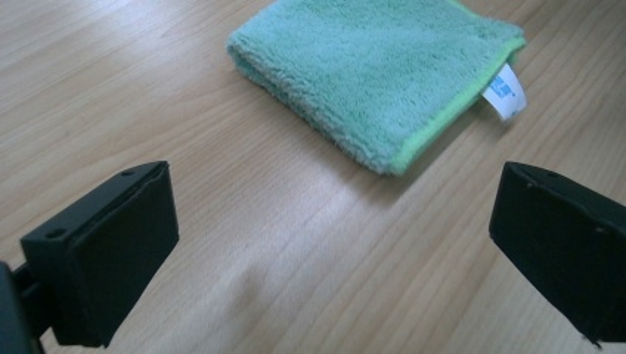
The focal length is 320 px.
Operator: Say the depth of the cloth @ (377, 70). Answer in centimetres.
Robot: 17.1 cm.
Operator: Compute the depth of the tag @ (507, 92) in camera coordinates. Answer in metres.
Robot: 0.163 m.
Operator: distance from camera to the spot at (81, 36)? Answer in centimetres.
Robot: 21.1 cm.
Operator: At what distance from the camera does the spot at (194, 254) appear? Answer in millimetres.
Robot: 147 mm.
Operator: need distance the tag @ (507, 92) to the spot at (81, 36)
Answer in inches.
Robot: 10.3 in.
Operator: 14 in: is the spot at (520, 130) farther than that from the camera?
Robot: No.
